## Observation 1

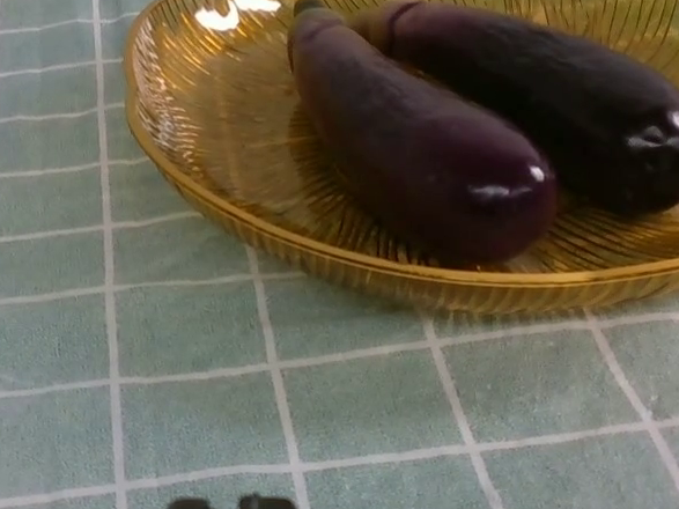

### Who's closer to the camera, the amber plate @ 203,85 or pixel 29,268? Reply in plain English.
pixel 29,268

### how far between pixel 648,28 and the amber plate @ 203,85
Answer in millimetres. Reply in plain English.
My estimate is 181 millimetres.

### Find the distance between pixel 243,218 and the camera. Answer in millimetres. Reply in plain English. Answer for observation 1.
I'd say 306 millimetres.

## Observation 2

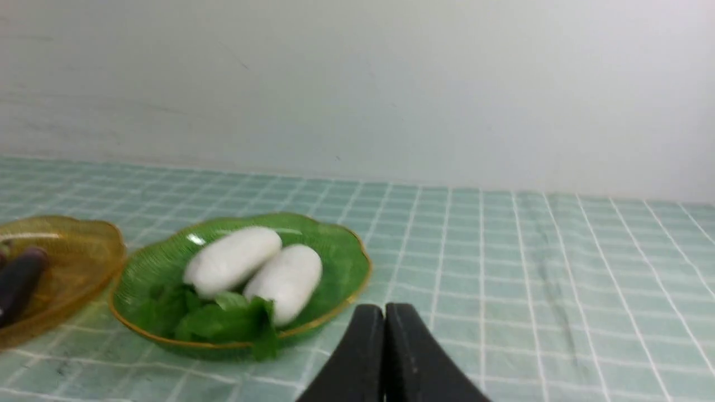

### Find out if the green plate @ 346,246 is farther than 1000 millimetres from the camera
no

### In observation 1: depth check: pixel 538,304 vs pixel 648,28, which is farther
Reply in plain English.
I think pixel 648,28.

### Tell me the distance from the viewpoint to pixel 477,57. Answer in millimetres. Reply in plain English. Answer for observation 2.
Somewhere near 699 millimetres.

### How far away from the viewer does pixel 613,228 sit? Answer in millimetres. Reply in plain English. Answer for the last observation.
Approximately 658 millimetres.

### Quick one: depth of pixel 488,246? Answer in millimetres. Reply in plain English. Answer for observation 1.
Its depth is about 314 millimetres.

